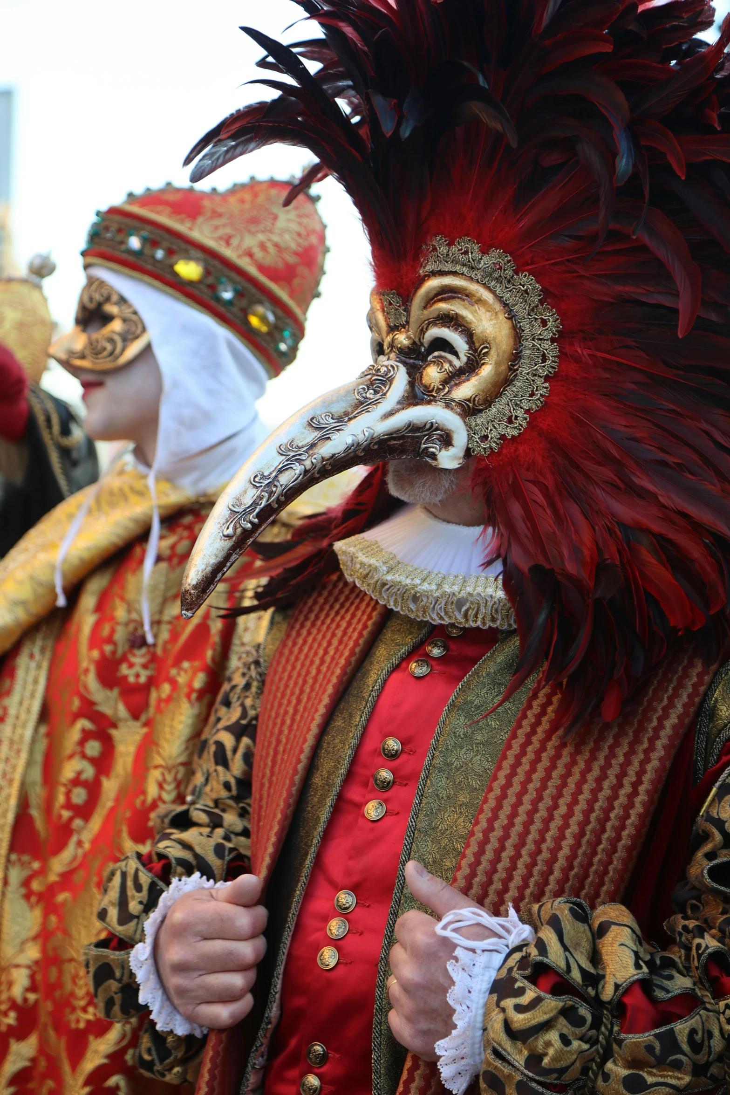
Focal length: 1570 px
Question: How long is the gold carnival mask at (402, 394) at its longest point?
Answer: about 32.5 centimetres

Question: Now determine: the gold carnival mask at (402, 394) or the red and gold tall hat, which is farther from the camera?
Answer: the red and gold tall hat

Question: Estimate the distance from the camera to the paisley patterned sleeve at (183, 855).
Answer: about 116.3 centimetres

Question: Give me the direct distance from the red and gold tall hat at (222, 256) to the gold carnival mask at (402, 394).
Answer: about 57.8 centimetres

Question: Could you estimate how far the white lace cuff at (149, 967) is from the camera?
Answer: about 112.7 centimetres

